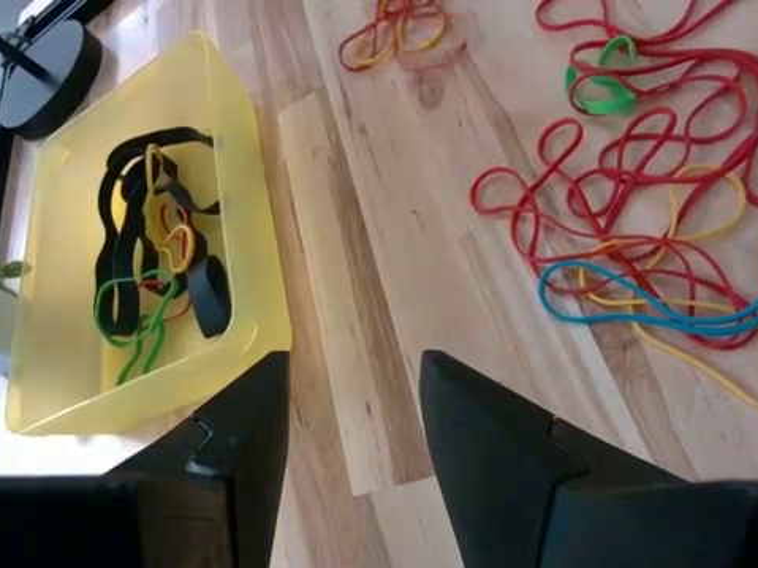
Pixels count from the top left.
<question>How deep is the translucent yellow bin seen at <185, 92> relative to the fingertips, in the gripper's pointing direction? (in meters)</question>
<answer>0.337 metres.</answer>
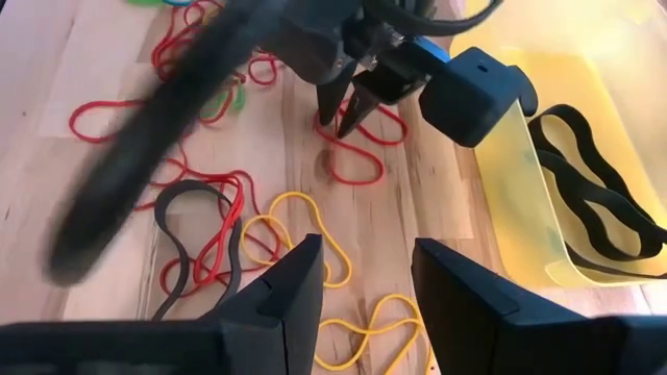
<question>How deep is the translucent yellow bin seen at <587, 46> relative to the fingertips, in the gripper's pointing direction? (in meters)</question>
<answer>0.284 metres.</answer>
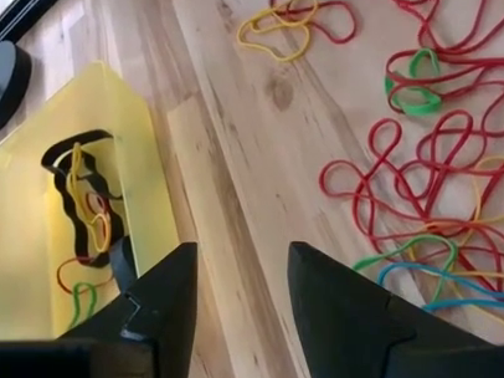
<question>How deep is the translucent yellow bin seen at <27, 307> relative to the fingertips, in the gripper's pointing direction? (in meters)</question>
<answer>0.228 metres.</answer>
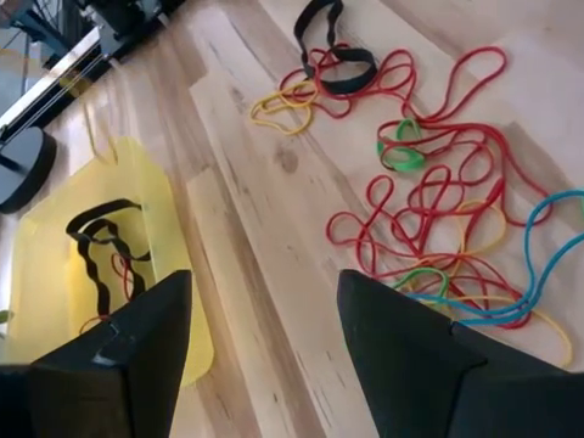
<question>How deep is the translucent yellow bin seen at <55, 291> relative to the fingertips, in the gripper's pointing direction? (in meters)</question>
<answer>0.294 metres.</answer>
